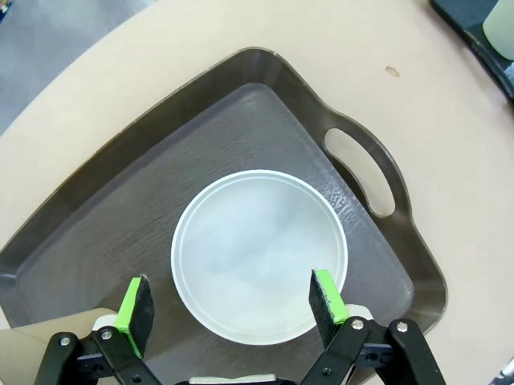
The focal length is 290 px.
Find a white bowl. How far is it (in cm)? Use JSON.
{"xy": [257, 248], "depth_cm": 22.6}
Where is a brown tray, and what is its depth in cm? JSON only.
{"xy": [386, 164], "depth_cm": 20.3}
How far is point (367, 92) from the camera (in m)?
0.249
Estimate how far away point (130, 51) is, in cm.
27.4
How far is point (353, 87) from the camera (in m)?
0.250
